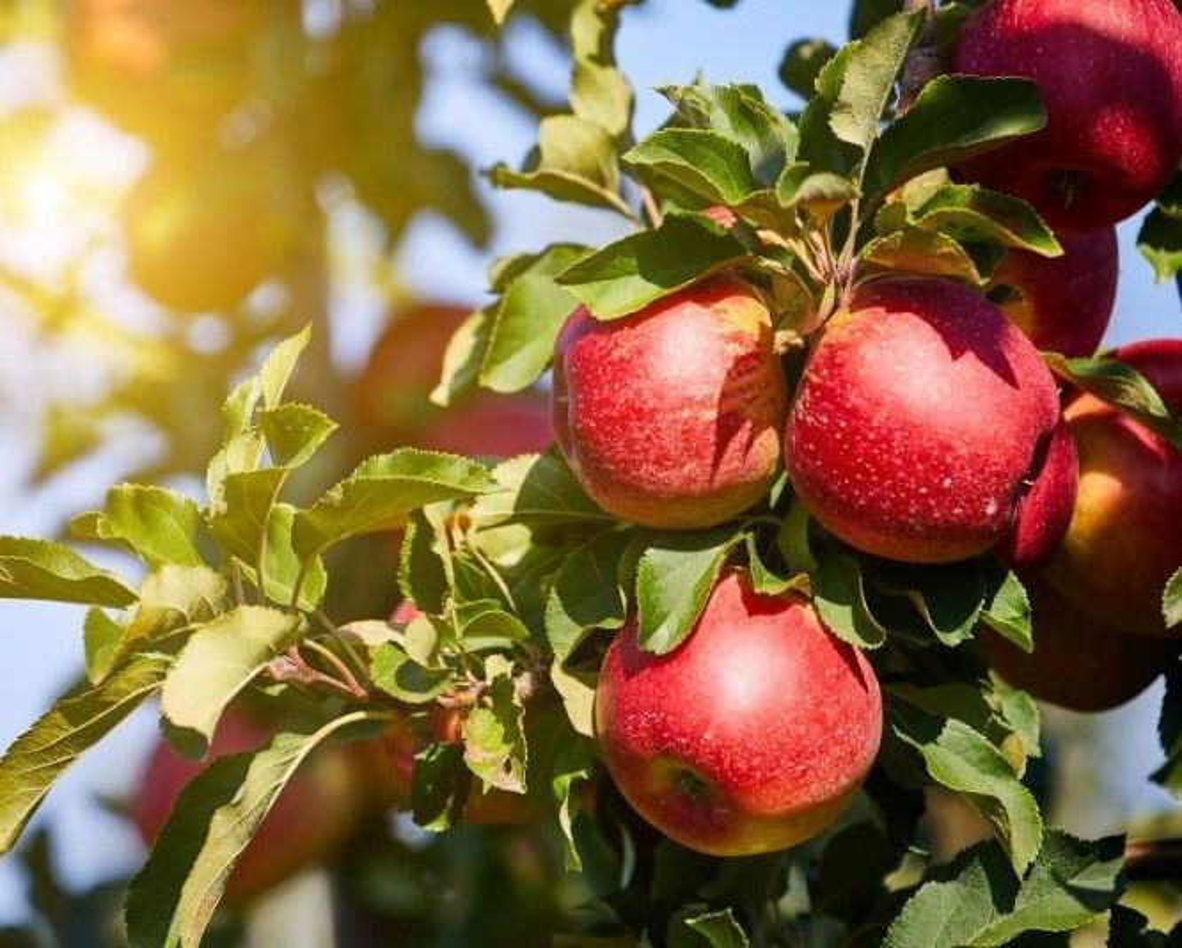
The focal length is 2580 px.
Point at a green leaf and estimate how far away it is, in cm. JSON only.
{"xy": [386, 496], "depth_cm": 60.6}
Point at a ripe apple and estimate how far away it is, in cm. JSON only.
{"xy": [740, 725], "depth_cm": 61.6}
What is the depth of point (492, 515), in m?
0.673
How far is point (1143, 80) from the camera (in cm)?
64.6
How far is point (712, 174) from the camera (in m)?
0.601
